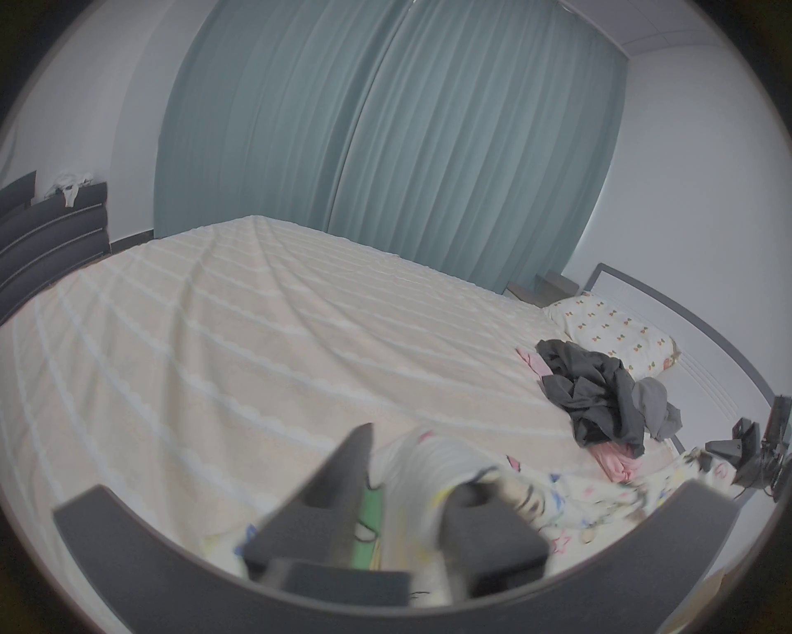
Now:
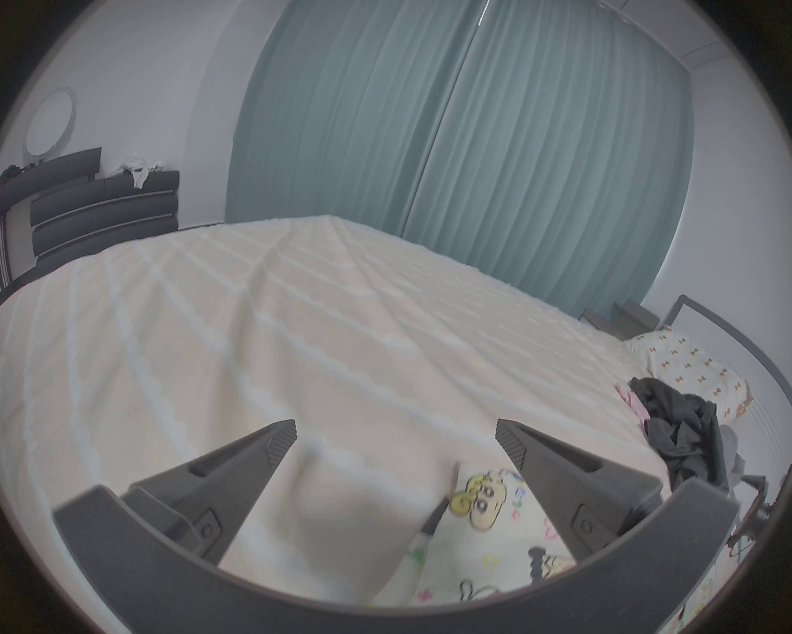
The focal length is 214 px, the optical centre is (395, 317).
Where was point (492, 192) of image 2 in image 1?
[412, 180]
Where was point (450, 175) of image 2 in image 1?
[371, 165]
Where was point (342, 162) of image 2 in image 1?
[267, 157]
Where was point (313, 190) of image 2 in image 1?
[239, 187]
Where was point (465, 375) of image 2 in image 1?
[349, 350]
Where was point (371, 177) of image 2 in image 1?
[294, 171]
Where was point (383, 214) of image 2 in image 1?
[309, 206]
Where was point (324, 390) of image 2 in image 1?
[237, 370]
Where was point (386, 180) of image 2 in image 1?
[310, 173]
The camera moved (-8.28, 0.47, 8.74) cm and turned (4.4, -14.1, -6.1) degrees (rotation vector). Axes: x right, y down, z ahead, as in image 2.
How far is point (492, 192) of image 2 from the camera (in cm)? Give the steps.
In image 1: (412, 180)
Lens distortion: too large to triangulate
Estimated depth ~ 99.7 cm
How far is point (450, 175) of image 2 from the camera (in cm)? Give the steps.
In image 1: (371, 165)
Lens distortion: too large to triangulate
Estimated depth ~ 101.9 cm
